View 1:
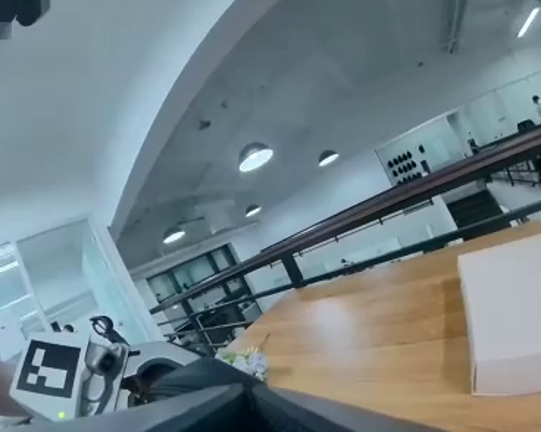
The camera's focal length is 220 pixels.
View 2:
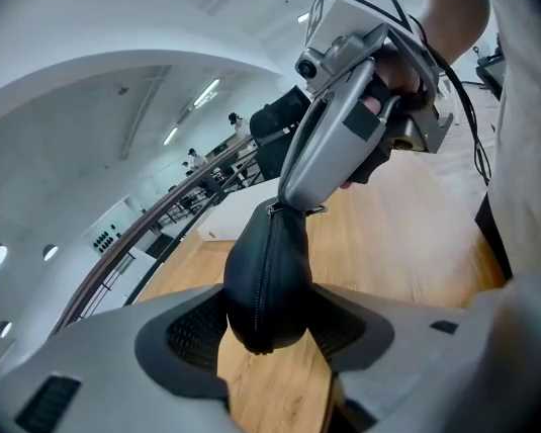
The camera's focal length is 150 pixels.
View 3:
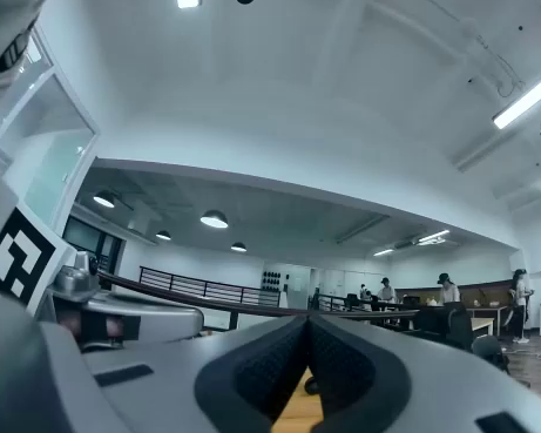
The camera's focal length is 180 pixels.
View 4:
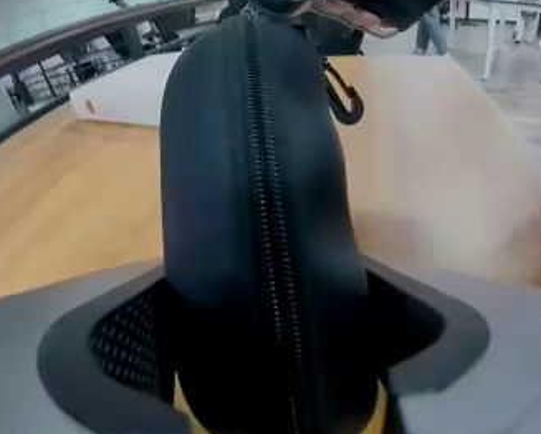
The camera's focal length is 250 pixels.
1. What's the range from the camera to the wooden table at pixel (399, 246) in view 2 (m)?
0.20 m.
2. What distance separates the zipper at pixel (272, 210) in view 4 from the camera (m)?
0.08 m.
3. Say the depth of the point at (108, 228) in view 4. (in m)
0.21 m.
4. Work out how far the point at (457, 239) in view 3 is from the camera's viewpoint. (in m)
3.02 m.
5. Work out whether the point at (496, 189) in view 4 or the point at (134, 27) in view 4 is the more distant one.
The point at (134, 27) in view 4.
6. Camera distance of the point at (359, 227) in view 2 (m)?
0.27 m.
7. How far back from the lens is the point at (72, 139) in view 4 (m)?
0.36 m.
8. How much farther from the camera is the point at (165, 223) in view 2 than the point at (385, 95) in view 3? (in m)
2.96 m.
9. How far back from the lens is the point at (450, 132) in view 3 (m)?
1.75 m.
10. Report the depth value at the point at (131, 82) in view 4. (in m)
0.33 m.
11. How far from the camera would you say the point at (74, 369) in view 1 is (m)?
0.12 m.
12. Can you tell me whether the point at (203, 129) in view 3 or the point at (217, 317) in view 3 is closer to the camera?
The point at (203, 129) in view 3.
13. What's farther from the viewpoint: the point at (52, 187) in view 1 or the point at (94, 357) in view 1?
The point at (52, 187) in view 1.
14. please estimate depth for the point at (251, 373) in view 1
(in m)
0.36 m.
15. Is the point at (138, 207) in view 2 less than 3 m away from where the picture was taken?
No.
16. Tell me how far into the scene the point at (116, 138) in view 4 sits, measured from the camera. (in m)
0.33 m.
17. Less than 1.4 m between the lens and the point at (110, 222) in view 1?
No.
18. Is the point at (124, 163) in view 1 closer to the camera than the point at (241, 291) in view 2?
No.
